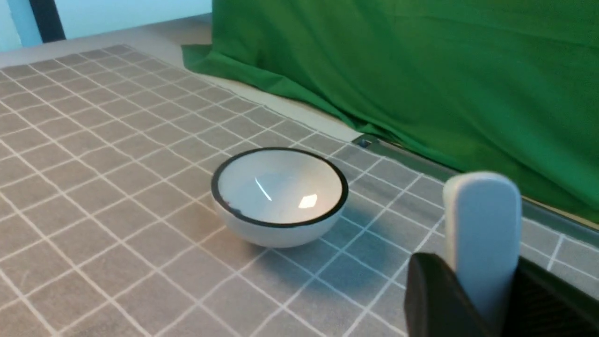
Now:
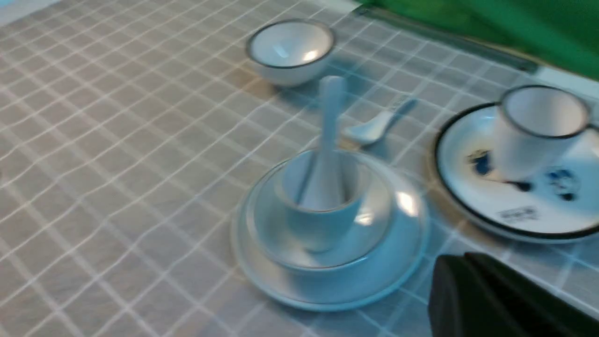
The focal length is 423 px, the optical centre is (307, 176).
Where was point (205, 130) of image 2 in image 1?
[123, 323]
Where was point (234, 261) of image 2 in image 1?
out of view
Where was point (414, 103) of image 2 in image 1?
hidden
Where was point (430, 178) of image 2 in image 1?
out of view
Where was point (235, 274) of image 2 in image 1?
out of view
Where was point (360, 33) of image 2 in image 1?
[369, 170]
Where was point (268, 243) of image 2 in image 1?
out of view
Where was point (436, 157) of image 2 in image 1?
out of view
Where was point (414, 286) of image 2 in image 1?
out of view
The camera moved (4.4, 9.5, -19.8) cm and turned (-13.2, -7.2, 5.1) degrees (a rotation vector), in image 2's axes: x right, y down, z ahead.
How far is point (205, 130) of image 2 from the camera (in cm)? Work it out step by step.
In image 1: (123, 323)
Lens distortion: small
Without the rotation = (123, 323) rotated by (13.2, 7.2, -5.1) degrees = (199, 228)
Disparity in y = 228 − 130 = 98 px
Pixels from centre = 228 − 176 = 52 px
Depth = (focal length × move down − pixels from centre × move ahead) / disparity = (423 × 9.5 − 52 × (-19.8)) / 98 = (4018.5 − (-1029.6)) / 98 = 5048.1 / 98 = 51.5 cm
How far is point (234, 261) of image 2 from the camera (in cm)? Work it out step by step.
In image 1: out of view, so can't triangulate
Depth by eye ≈ 39.7 cm
